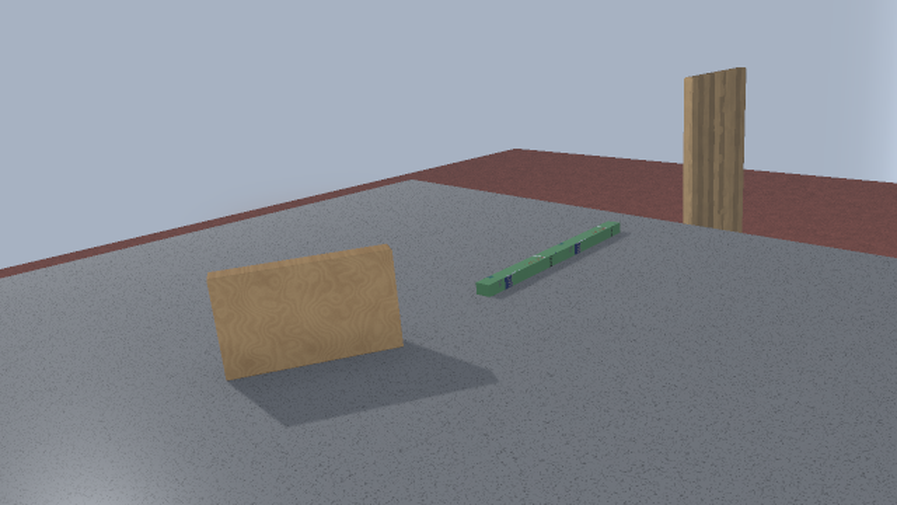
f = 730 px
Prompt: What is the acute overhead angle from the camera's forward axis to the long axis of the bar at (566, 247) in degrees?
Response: 44

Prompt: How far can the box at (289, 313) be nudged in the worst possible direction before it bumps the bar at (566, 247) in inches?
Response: 4.4

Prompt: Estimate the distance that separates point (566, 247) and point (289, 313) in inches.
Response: 12.8

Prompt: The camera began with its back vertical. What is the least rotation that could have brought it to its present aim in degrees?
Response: 17

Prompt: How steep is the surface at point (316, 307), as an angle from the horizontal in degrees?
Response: 90

